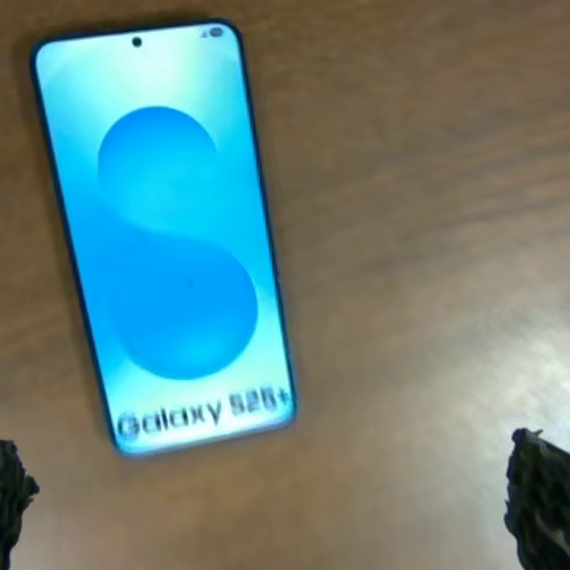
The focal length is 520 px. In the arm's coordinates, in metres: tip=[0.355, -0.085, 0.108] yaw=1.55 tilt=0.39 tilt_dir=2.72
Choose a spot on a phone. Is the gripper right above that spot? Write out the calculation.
Phone: pixel (144, 100)
Where the gripper would land: (223, 343)
Error right in the picture ≈ -0.029 m
Error up in the picture ≈ 0.090 m
Picture right, in the arm's axes = (cos(yaw), sin(yaw)) = (cos(1.55), sin(1.55)) = (0.021, 1.000)
Picture up, in the arm's axes = (-sin(yaw), cos(yaw)) = (-1.000, 0.021)
Move = error right × picture right + error up × picture up = -0.029 × (0.021, 1.000) + 0.090 × (-1.000, 0.021) = (-0.091, -0.027) m
Target = tip + move = (0.355, -0.085) + (-0.091, -0.027) = (0.264, -0.112) m
Distance to move = √((-0.091)² + (-0.027)²) = 0.095 m
Lined up (within 0.02 m)? 0.095 ≥ 0.02, so no
